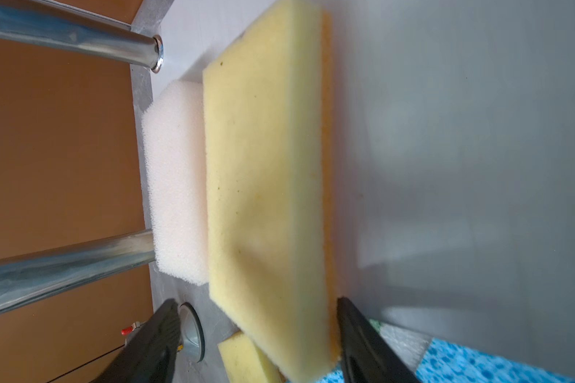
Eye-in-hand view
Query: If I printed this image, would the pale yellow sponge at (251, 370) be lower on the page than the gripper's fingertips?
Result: Yep.
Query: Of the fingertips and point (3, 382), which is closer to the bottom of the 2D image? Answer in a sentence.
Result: Point (3, 382) is nearer the bottom of the 2D image than the fingertips.
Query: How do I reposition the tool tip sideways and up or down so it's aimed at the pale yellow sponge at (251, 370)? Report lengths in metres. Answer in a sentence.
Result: In the wrist camera view, aligning the jaws with the pale yellow sponge at (251, 370) takes a move of 0.003 m left and 0.163 m down.
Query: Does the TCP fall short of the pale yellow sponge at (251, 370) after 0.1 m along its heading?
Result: nope
